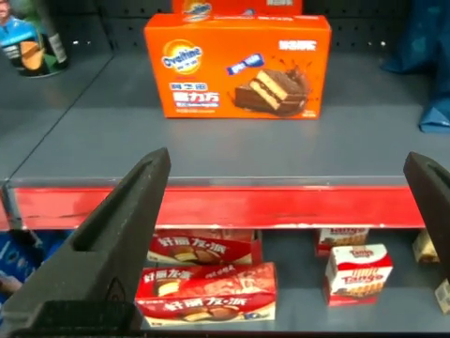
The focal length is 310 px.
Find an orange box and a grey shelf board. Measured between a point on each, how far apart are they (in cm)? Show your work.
Orange box: pixel (251, 79), depth ≈ 34.9 cm
Grey shelf board: pixel (349, 148), depth ≈ 33.5 cm
Gap in the image plane ≈ 13.4 cm
Depth gap = 34.9 - 33.5 = 1.4 cm
Distance = √(gap in the image plane² + depth gap²) = √(13.4² + 1.4²) = 13.5 cm
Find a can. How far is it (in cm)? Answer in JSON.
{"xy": [23, 33], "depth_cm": 40.2}
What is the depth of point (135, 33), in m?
0.486
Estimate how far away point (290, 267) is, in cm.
68.7
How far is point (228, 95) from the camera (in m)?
0.360
